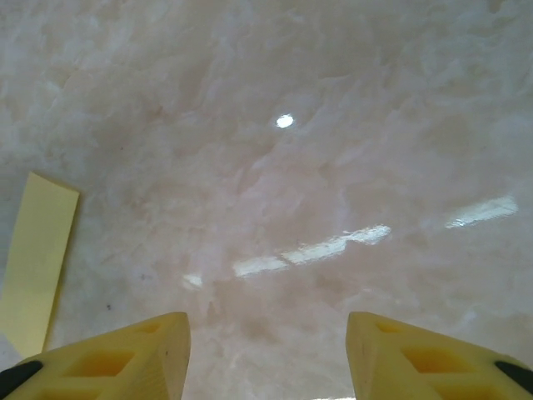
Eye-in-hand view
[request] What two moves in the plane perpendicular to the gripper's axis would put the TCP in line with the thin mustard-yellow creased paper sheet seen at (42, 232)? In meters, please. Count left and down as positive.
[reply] 0.247, 0.112
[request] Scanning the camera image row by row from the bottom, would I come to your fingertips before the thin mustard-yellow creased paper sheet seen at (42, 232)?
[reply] yes
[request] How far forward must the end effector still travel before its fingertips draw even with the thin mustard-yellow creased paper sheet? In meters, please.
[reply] 0.239
